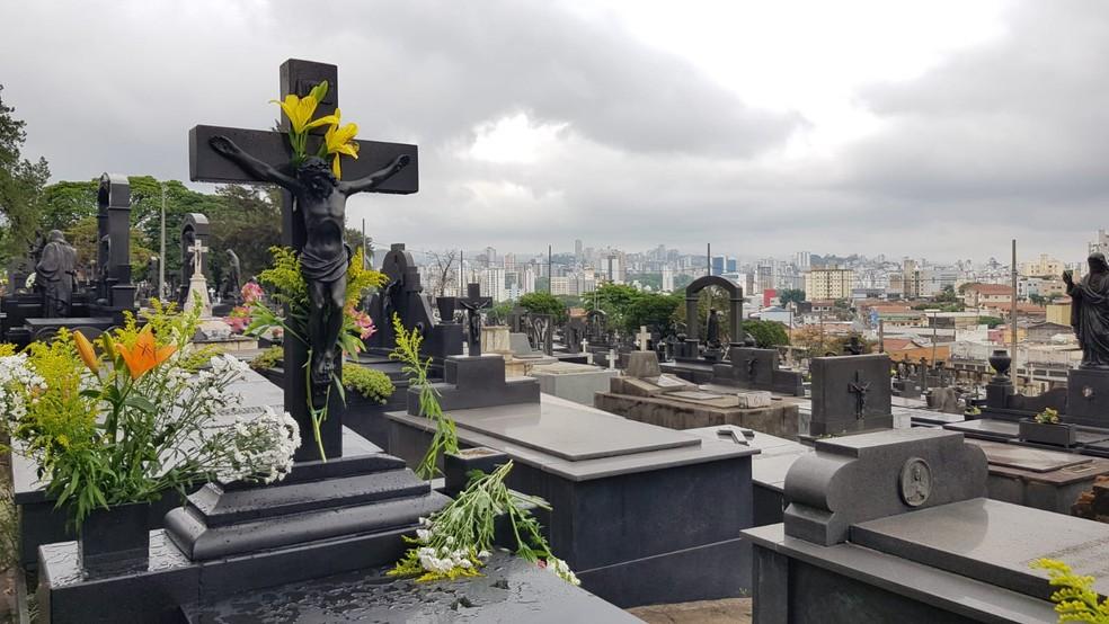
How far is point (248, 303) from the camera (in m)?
3.998
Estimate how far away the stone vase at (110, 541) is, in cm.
316.2
